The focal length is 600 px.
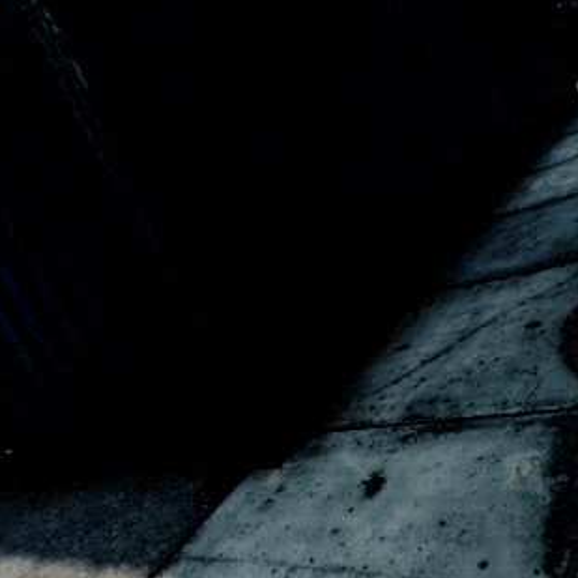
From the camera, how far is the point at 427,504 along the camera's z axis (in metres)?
2.69

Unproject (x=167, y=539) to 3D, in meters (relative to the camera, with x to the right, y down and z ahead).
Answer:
(-0.64, 1.37, 3.50)

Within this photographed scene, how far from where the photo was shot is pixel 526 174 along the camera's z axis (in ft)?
26.4

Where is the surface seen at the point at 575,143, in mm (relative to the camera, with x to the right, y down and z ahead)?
(4383, -2244, 8577)

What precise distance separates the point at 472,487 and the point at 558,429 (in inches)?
19.5

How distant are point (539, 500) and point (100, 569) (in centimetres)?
246

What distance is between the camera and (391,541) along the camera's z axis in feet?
8.49

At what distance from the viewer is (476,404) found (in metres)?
3.24

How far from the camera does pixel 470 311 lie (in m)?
4.48

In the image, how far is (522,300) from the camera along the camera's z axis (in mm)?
4219

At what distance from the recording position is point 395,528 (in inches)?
104

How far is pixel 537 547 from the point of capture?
7.13 feet

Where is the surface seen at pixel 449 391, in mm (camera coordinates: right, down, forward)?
(975, 591, 3510)

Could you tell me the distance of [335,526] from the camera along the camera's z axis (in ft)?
9.41

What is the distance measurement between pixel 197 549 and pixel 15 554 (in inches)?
67.0
